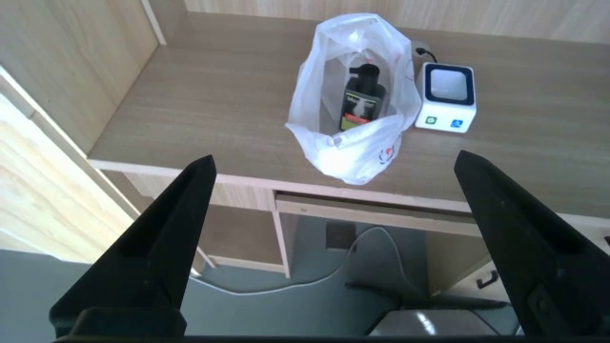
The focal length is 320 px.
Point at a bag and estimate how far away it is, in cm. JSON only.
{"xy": [356, 38], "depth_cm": 63.4}
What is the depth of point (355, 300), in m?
1.088
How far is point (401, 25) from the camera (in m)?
0.751
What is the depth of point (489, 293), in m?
0.925
